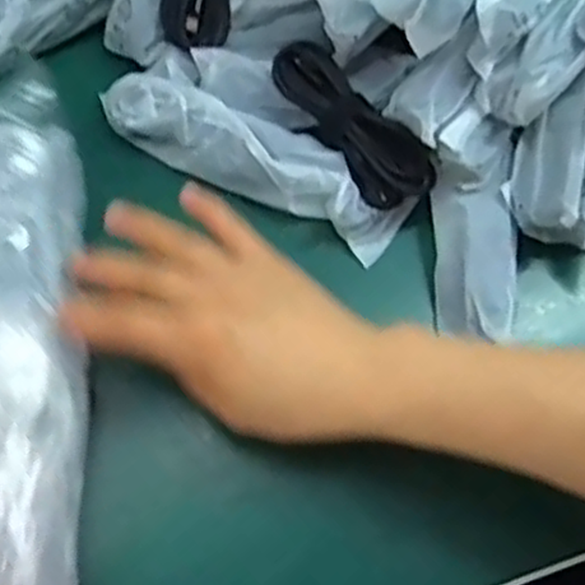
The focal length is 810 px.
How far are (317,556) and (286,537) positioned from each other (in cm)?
1.9

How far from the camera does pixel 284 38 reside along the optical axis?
48.1 cm

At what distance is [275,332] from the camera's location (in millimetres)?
361

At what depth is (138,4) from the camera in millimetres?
469

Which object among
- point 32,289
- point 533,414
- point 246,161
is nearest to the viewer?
point 533,414

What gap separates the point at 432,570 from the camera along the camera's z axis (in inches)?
15.50

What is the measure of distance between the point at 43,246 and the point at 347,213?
0.161 m

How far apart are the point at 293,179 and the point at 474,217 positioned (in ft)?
0.320

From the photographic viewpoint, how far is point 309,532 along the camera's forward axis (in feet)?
1.332

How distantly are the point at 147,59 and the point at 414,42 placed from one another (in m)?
0.156

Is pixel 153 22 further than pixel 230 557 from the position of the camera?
Yes

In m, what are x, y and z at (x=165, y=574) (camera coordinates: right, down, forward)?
(-0.065, 0.143, 0.396)

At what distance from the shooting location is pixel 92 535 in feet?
1.317

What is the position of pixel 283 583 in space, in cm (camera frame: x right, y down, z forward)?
(-0.5, 14.6, 39.6)

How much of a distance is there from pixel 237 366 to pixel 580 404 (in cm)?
14.5

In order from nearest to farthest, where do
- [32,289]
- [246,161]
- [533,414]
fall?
[533,414], [32,289], [246,161]

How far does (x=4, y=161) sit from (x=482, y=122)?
24.6 cm

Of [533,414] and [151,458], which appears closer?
[533,414]

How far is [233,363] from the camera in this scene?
1.189 ft

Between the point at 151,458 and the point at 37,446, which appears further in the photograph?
the point at 151,458

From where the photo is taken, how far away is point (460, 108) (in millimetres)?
436

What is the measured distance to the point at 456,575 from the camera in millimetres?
391

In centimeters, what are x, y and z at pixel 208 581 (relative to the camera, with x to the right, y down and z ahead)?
(-4.3, 14.6, 39.6)
